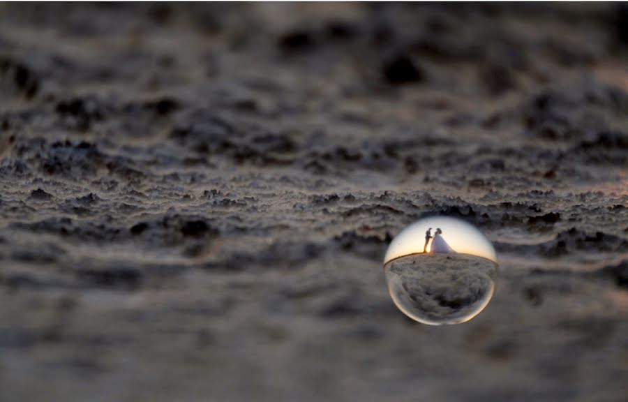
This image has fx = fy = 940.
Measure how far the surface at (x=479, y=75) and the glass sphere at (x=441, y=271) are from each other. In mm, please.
170
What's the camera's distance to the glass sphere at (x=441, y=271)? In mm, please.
662
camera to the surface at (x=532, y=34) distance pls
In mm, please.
519
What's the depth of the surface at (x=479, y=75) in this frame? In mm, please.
543
